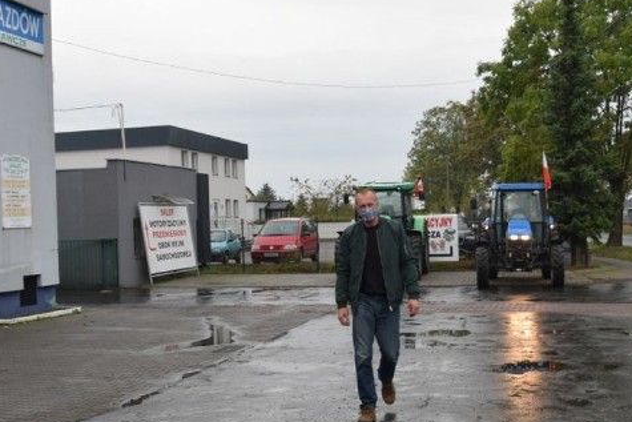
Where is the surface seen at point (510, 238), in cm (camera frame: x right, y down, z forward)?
(477, 69, 2145)

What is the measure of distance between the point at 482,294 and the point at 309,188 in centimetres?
5041

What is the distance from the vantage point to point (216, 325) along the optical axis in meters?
14.7

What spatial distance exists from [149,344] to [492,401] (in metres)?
6.02

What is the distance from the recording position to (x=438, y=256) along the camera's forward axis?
94.4 feet

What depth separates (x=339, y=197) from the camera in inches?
2629

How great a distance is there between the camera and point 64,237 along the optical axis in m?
25.4

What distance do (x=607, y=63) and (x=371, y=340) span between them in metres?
29.8

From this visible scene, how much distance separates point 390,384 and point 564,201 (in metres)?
20.5

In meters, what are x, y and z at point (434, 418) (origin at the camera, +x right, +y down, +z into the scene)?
(0.99, 1.74, 7.30)

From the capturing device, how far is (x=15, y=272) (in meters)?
15.6

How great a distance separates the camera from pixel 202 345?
12.2m

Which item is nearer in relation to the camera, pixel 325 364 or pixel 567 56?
pixel 325 364

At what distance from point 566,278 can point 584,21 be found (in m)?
15.4

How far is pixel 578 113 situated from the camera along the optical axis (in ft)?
89.6

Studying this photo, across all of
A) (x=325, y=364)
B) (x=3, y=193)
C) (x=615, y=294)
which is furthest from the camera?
(x=615, y=294)

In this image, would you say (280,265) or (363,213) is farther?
(280,265)

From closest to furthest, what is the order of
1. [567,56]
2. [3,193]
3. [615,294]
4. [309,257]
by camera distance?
[3,193] → [615,294] → [567,56] → [309,257]

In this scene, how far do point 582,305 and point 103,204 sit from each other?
46.3 ft

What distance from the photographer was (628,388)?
327 inches

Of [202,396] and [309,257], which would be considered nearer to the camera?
[202,396]

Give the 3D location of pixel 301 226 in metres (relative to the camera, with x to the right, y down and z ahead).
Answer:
(-0.55, 0.61, 33.56)

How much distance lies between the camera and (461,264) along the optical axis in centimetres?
2927
